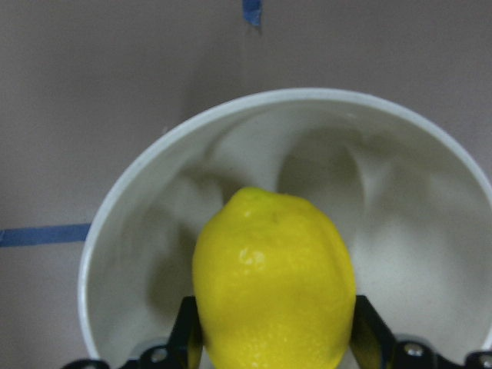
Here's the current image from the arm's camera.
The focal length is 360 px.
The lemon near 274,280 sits 5 centimetres from the gripper's fingertips.
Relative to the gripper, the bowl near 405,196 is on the right.
